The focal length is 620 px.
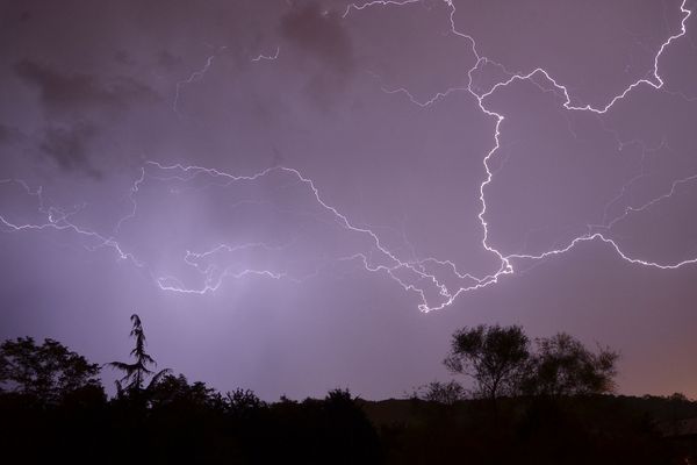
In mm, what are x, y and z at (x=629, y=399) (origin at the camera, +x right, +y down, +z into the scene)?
(35902, 21333, 79562)

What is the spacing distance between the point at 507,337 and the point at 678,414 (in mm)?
51548

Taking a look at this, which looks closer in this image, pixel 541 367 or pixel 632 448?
pixel 632 448

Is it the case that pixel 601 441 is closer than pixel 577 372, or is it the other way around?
pixel 601 441

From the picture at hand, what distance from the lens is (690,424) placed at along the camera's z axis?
135 ft

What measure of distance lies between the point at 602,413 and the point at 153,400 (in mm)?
26292

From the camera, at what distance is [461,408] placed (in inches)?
1465

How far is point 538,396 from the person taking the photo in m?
27.0

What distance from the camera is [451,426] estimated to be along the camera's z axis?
75.9 feet

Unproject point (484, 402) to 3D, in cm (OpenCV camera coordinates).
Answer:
(725, 903, 3300)

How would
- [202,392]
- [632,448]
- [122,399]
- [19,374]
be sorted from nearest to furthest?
[122,399]
[632,448]
[19,374]
[202,392]

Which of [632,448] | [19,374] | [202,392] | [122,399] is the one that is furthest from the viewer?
[202,392]

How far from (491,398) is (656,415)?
164 feet

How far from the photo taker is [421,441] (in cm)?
1842

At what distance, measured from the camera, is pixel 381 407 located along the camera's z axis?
6988 cm

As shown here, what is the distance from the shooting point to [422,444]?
59.3 ft

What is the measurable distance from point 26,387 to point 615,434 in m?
21.8

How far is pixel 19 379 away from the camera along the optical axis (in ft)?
79.0

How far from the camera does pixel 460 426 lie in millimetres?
26812

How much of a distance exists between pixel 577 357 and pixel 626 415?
30.4 ft

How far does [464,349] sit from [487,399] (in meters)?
2.84

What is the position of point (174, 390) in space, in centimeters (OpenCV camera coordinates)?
(-770, 698, 2756)

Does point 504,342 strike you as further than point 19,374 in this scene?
Yes
